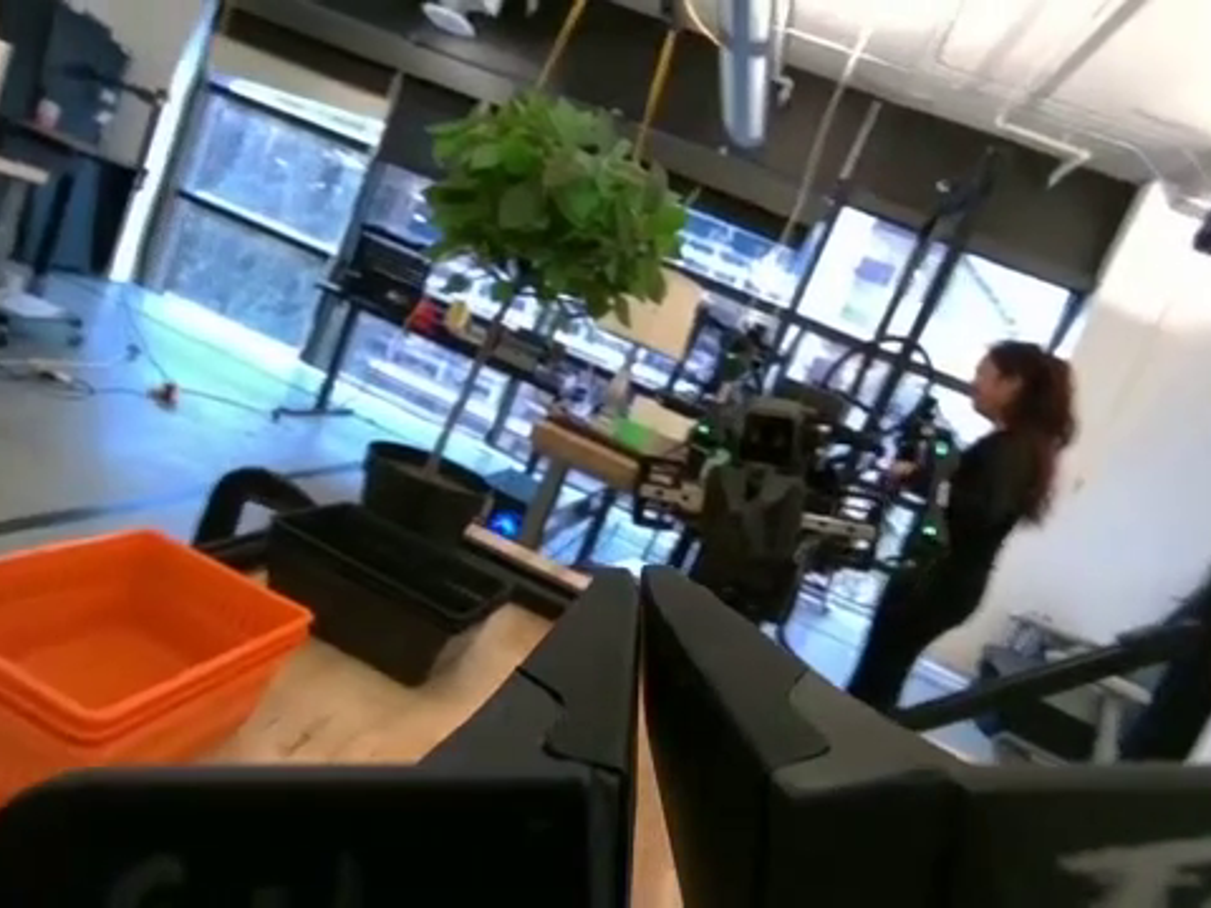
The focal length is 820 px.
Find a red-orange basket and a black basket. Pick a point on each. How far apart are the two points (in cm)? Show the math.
Red-orange basket: pixel (79, 654), depth ≈ 41.6 cm
Black basket: pixel (397, 596), depth ≈ 54.3 cm
Gap across the image ≈ 13.9 cm
Depth gap = 54.3 - 41.6 = 12.7 cm
Straight-line distance = √(gap across the image² + depth gap²) = √(13.9² + 12.7²) = 18.8 cm
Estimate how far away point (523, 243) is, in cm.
63.5
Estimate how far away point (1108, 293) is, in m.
4.21
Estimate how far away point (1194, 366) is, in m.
4.12
